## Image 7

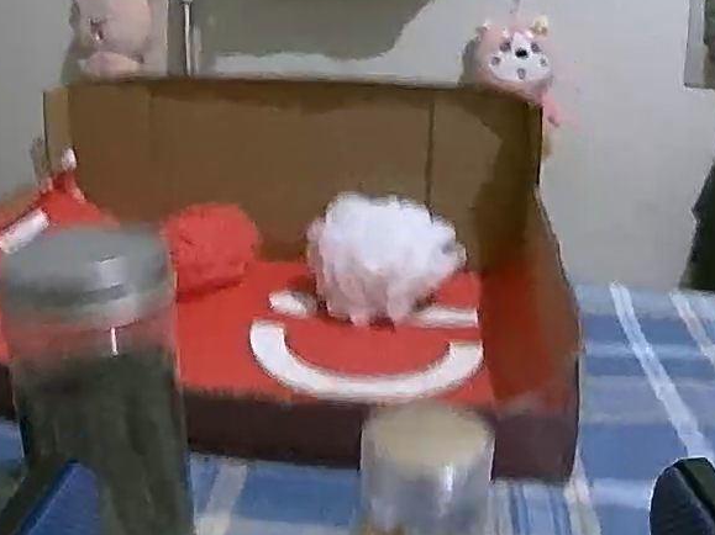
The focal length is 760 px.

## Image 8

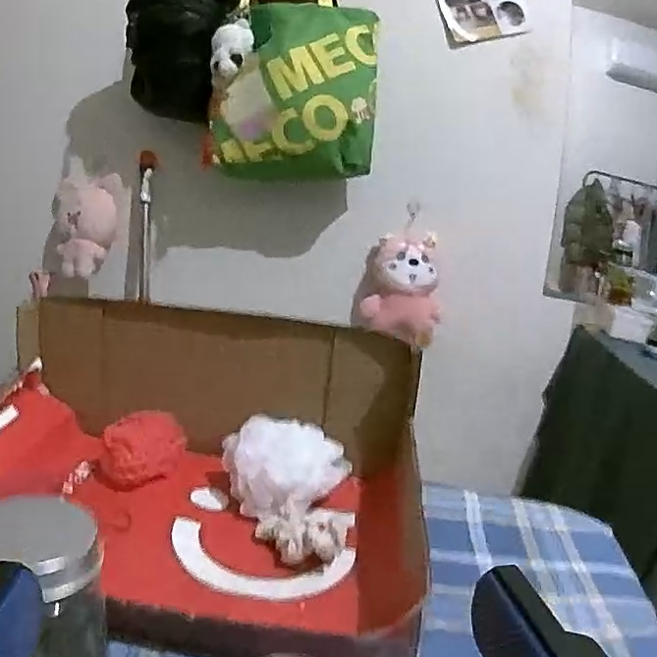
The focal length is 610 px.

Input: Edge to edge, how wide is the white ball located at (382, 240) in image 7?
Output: Roughly 10.0 cm.
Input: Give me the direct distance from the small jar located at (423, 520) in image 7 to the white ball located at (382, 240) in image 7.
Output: They're about 27.1 cm apart.
